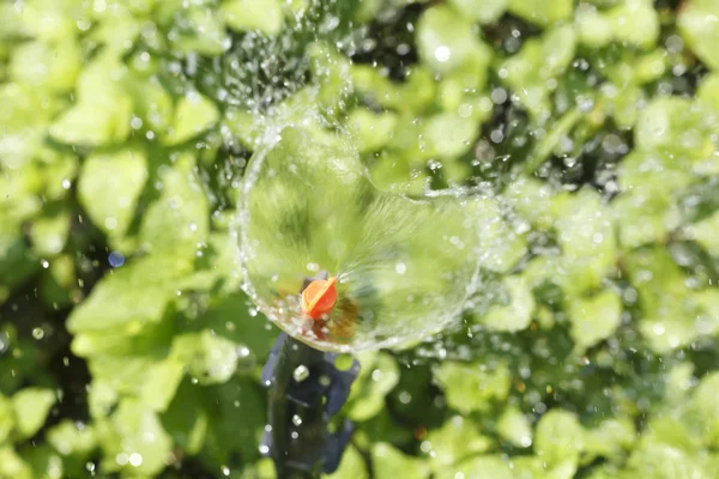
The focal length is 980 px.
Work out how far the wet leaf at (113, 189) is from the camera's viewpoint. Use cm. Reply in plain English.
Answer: From the viewpoint of this photo, the wet leaf at (113, 189) is 41.8 cm away.
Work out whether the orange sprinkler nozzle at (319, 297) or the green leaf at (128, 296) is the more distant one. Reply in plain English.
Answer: Depth comparison of the orange sprinkler nozzle at (319, 297) and the green leaf at (128, 296): the farther is the green leaf.
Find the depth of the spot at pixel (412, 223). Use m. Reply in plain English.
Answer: The depth of the spot at pixel (412, 223) is 0.455 m.
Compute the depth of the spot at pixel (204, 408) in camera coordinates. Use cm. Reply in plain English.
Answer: From the viewpoint of this photo, the spot at pixel (204, 408) is 43.7 cm away.
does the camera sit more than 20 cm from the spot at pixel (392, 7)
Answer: yes
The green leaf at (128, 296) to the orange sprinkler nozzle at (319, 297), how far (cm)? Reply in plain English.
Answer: In the real scene, the green leaf at (128, 296) and the orange sprinkler nozzle at (319, 297) are separated by 11.4 cm, point to point.
